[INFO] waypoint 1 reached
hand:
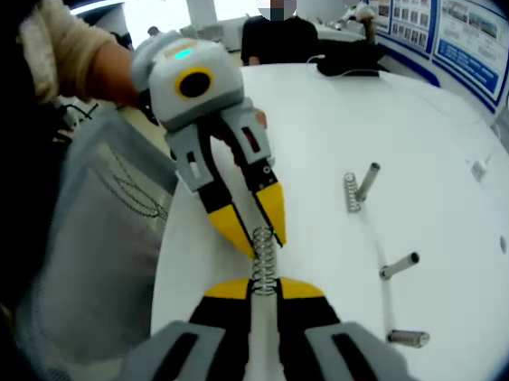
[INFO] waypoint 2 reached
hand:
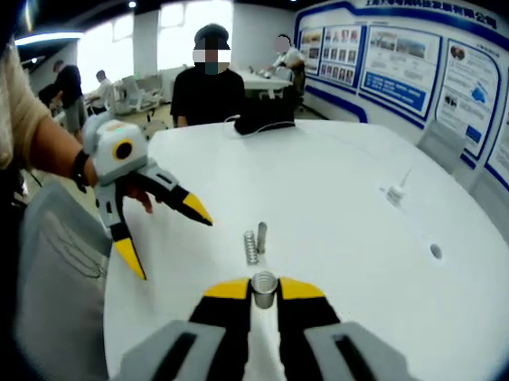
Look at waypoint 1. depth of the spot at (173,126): 147 millimeters
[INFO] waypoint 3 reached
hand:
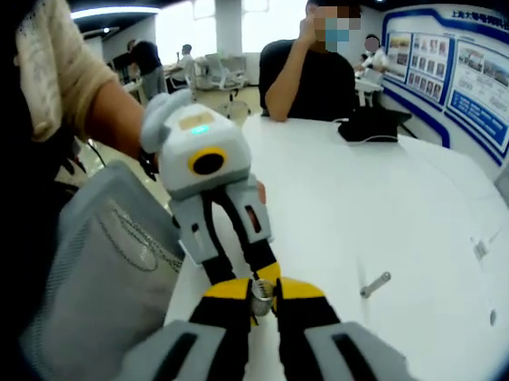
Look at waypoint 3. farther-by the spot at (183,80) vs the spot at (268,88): 2518 millimeters
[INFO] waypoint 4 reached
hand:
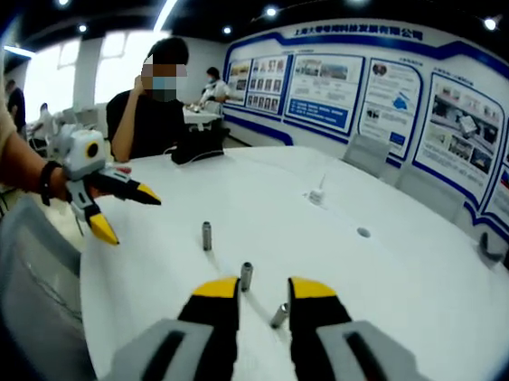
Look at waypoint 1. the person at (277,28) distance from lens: 762 millimeters
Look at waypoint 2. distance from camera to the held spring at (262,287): 116 millimeters
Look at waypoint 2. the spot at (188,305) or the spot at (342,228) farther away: The spot at (342,228)
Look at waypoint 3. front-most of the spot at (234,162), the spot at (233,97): The spot at (234,162)
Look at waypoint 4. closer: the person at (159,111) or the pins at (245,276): The pins
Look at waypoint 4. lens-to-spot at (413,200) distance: 693 millimeters
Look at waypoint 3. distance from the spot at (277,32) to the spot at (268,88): 4043 millimeters
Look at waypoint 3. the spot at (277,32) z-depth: 3101 millimeters
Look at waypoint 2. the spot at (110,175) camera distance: 184 millimeters
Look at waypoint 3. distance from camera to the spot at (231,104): 2901 millimeters
